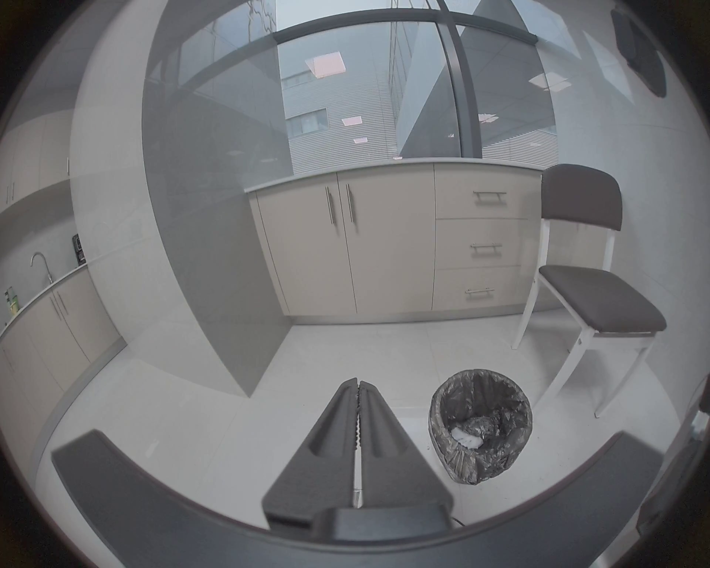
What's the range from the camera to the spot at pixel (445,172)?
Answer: About 62.5cm
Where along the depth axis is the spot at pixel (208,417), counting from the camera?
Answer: About 57.0cm
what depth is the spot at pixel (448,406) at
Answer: About 39.6cm
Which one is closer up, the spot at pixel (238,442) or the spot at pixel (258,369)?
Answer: The spot at pixel (238,442)
